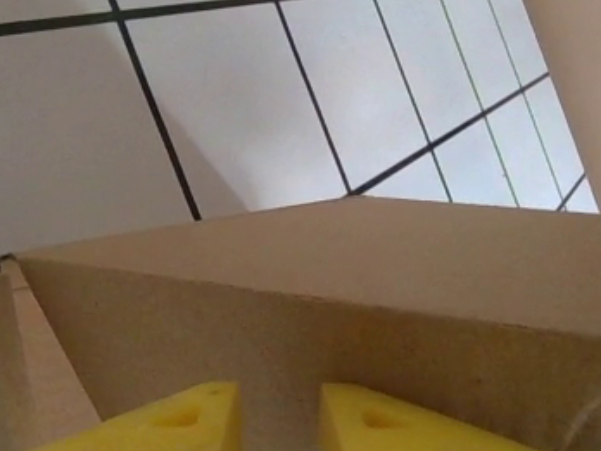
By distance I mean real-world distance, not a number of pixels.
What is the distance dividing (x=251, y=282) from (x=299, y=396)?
0.057ft

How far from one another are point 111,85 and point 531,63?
0.468 m

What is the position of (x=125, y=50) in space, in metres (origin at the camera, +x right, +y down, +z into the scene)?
(-0.062, -0.061, 0.234)

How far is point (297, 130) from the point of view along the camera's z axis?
0.305 meters

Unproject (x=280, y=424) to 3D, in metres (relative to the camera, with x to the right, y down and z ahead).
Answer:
(-0.003, 0.028, 0.100)

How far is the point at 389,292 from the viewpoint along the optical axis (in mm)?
93

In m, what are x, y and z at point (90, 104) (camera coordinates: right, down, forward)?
(-0.069, -0.039, 0.218)

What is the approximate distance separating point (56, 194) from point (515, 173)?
1.251 ft

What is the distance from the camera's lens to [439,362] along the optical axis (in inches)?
3.24

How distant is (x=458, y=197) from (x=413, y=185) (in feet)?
0.181

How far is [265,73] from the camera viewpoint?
0.295 meters

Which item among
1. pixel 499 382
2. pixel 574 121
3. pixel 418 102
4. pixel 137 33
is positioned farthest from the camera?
pixel 574 121

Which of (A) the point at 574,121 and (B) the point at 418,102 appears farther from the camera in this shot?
(A) the point at 574,121

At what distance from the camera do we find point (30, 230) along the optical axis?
19.3 centimetres

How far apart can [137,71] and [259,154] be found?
65mm

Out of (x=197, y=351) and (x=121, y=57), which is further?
(x=121, y=57)

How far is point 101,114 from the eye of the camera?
22.0cm

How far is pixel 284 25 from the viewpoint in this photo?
1.032 feet

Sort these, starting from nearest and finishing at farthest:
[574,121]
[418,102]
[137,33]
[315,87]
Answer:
[137,33] → [315,87] → [418,102] → [574,121]

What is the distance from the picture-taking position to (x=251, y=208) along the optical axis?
0.884ft

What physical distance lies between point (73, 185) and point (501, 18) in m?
0.463

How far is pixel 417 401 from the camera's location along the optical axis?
0.085m

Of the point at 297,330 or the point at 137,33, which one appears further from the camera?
the point at 137,33
